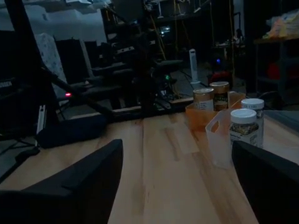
Can you tell how far the white-lidded jars at (244, 124) is from the camera, in centimeters? No need to be exact. Just the number.
34

Is the tan-topped jars at (211, 95) out past 40 centimetres from the camera? Reply YES or NO.
YES

Estimate the real-world distance between the white-lidded jars at (244, 124) and the tan-topped jars at (211, 95). (in centimeters) No need to be exact. Just the number.
21

Is point (160, 157) farther from the camera than point (91, 121)? Reply YES or NO.
NO

Depth of point (291, 108) from the viewer, in centimeters? No need to be exact. Just the number.
269

Distance of point (296, 90) from camera < 200 centimetres? Reply YES or NO.
NO

Which is closer to where the photo was taken from, point (160, 152) or point (207, 196)?
point (207, 196)

what is distance of point (244, 42) to the camera
(in centimeters) No need to be exact. Just the number.
332

